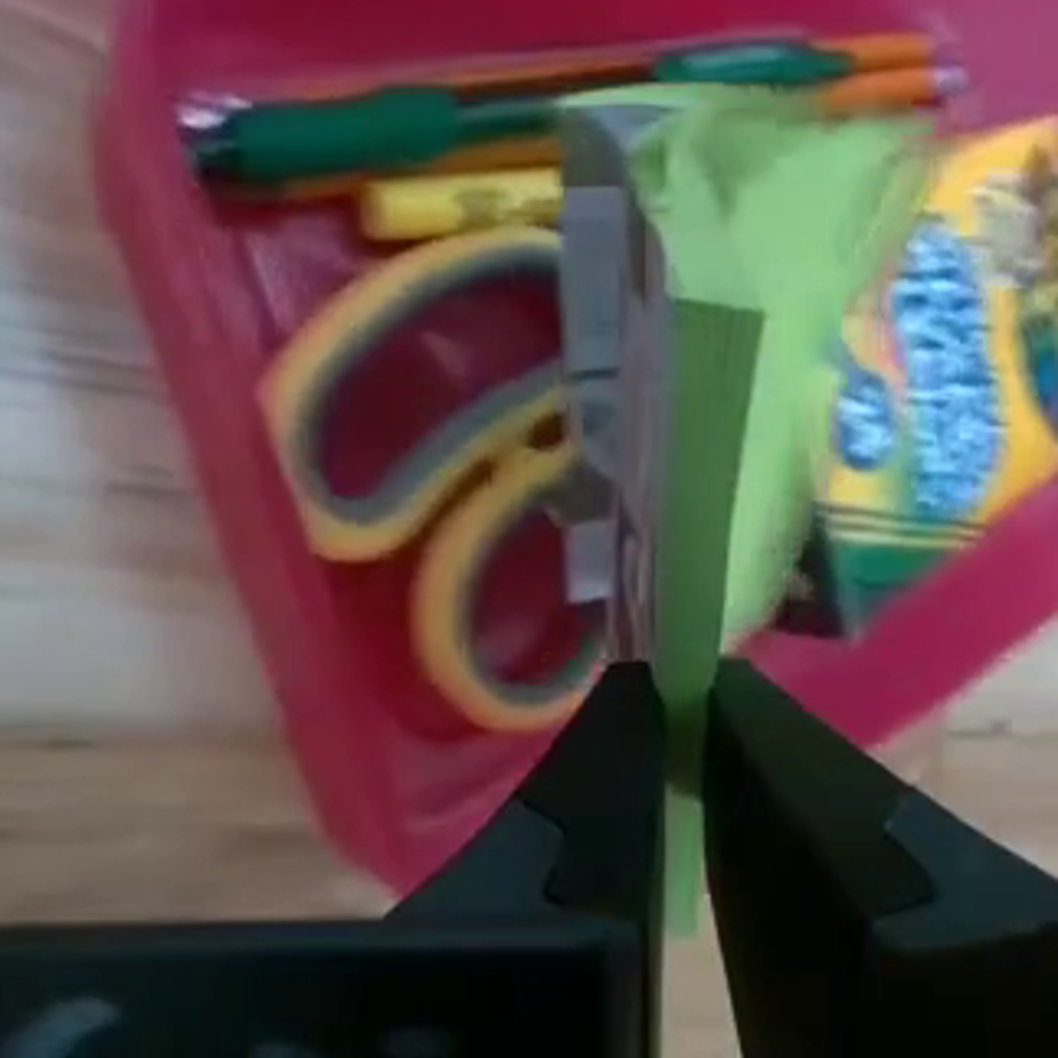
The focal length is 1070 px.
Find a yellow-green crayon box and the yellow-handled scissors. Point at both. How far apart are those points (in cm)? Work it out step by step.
Yellow-green crayon box: at (954, 401), depth ≈ 19.5 cm
Yellow-handled scissors: at (358, 525), depth ≈ 15.4 cm
Difference across the image ≈ 10.4 cm
Depth difference = 19.5 − 15.4 = 4.1 cm
Distance = √(difference across the image² + depth difference²) = √(10.4² + 4.1²) = 11.2 cm
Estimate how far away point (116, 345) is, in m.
0.15
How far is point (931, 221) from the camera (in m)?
0.19
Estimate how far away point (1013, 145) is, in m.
0.20
